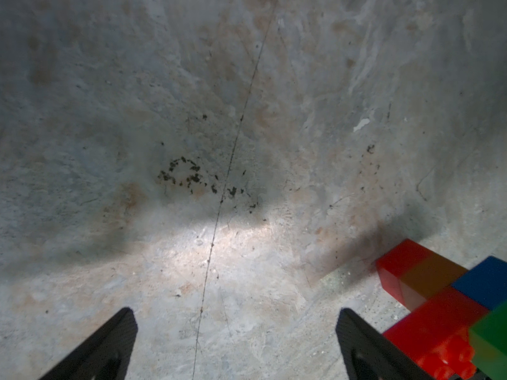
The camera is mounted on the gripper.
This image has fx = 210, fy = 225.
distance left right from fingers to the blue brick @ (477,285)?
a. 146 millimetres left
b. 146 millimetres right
b
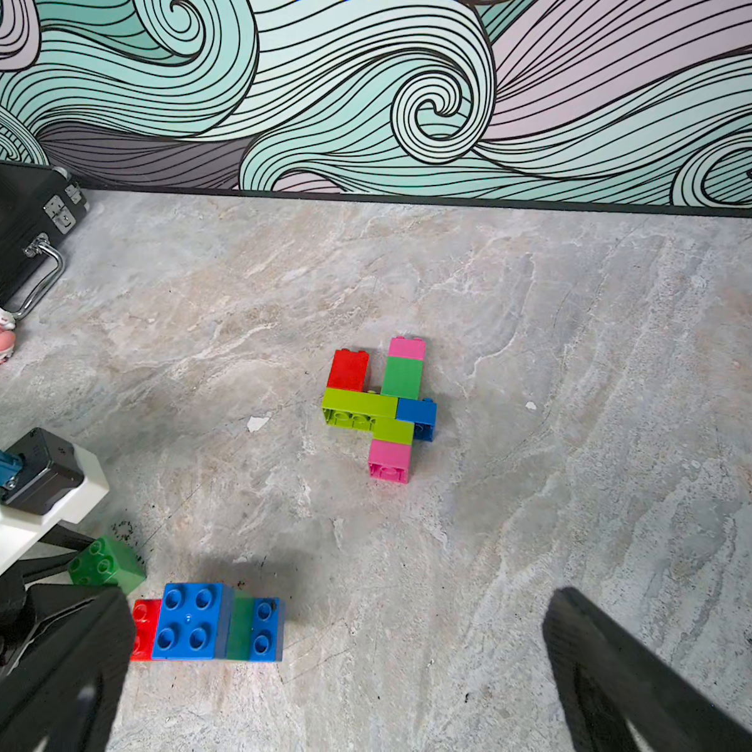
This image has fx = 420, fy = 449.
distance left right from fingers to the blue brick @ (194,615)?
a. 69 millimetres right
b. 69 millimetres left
b
